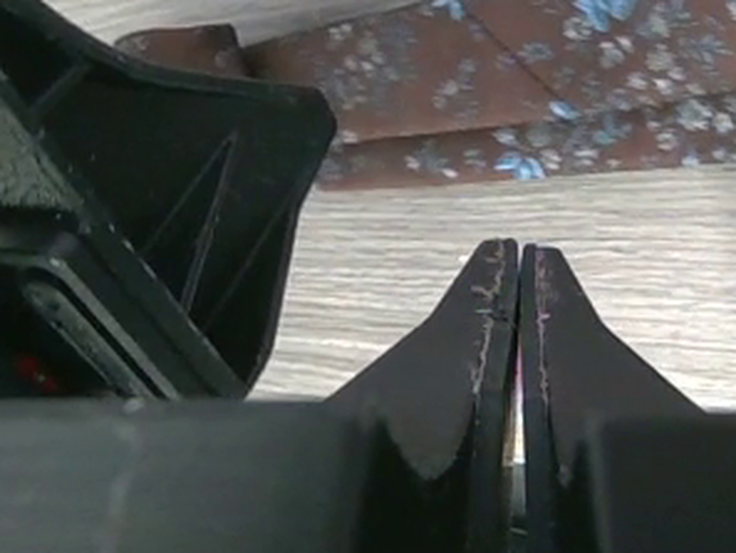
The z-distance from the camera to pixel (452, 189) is 24.8 cm.
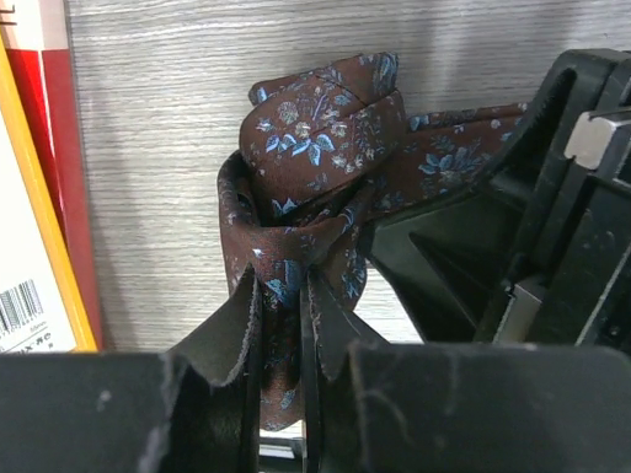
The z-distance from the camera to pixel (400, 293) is 18.9 cm.
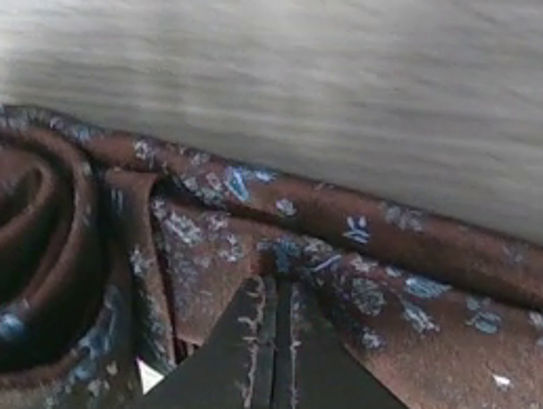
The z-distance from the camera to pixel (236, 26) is 12.8 cm.
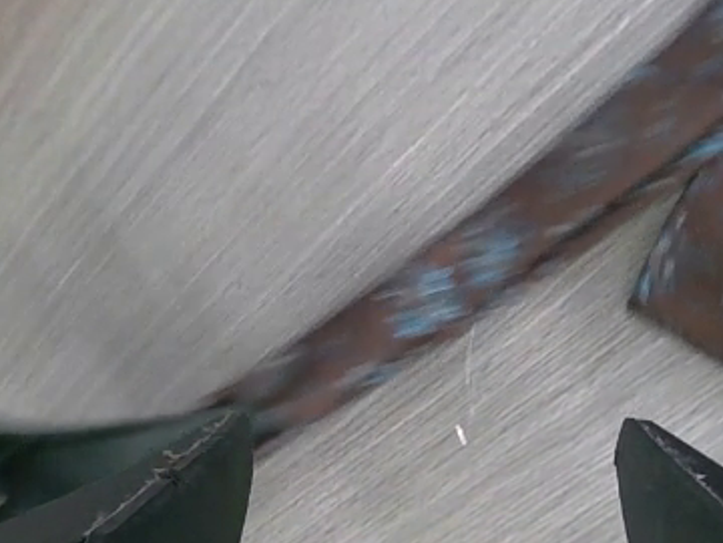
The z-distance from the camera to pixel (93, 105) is 40.6 cm.
